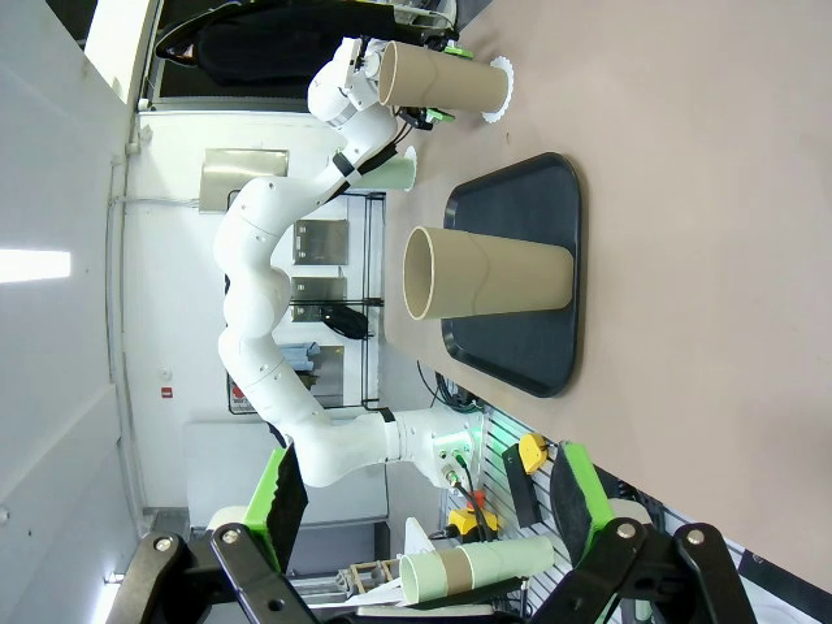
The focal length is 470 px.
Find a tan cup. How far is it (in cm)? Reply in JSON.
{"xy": [460, 273], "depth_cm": 39.8}
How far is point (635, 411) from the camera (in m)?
0.377
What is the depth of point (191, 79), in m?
3.610
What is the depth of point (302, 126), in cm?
395.0
